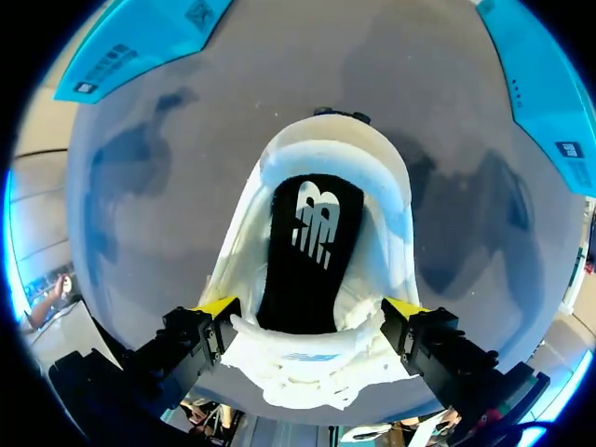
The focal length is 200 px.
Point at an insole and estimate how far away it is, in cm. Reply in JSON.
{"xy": [318, 207], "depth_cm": 12.4}
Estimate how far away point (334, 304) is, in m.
0.139
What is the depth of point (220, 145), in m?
0.160
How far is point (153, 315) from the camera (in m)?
0.223
